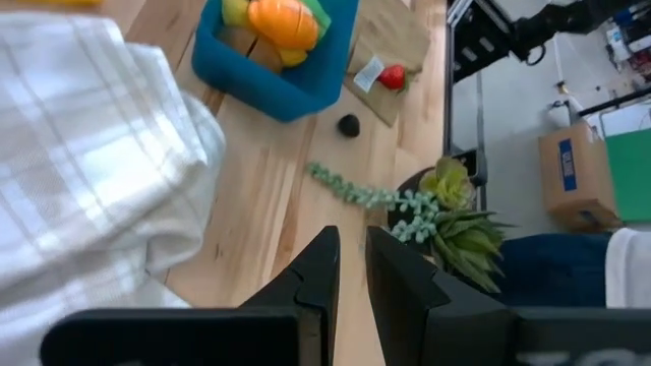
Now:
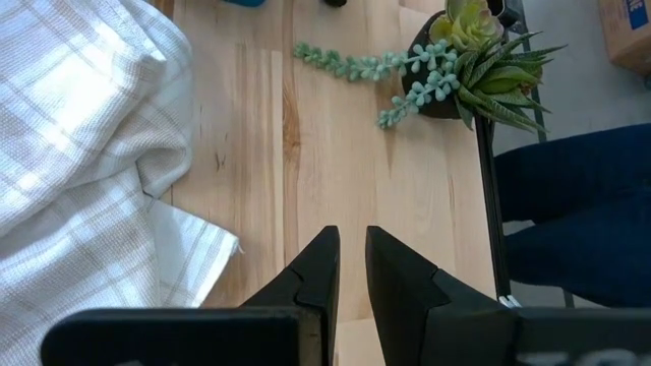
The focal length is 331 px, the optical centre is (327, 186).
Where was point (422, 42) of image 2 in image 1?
[413, 188]
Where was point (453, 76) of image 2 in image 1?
[433, 226]
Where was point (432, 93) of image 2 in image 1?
[414, 234]
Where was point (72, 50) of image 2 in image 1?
[131, 131]
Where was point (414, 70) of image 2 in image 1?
[402, 210]
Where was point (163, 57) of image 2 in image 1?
[205, 156]
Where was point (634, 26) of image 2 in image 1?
[566, 188]
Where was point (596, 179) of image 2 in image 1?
hidden
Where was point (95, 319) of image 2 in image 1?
on the gripper
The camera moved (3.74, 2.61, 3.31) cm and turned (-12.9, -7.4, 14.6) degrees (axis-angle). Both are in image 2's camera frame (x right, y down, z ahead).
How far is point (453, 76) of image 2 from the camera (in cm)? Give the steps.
Match in image 1: (433, 226)
Lens distortion: small
Corrected for the turn = (433, 226) rotated by (12.9, 7.4, -14.6) degrees = (481, 116)
Shift in y = 116 - 76 = 40 px
Pixels from centre = 116 - 186 = -70 px
Depth = (focal length * move down - pixels from centre * move ahead) / shift = (331 * 2.61 - (-70) * 3.31) / 40 = (863.91 - (-231.7)) / 40 = 1095.61 / 40 = 27.4 cm
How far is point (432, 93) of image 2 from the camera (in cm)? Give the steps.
Match in image 1: (414, 234)
Lens distortion: small
Corrected for the turn = (414, 234) rotated by (12.9, 7.4, -14.6) degrees = (462, 130)
Shift in y = 130 - 93 = 37 px
Pixels from centre = 130 - 186 = -56 px
Depth = (focal length * move down - pixels from centre * move ahead) / shift = (331 * 2.61 - (-56) * 3.31) / 37 = (863.91 - (-185.36)) / 37 = 1049.27 / 37 = 28.4 cm
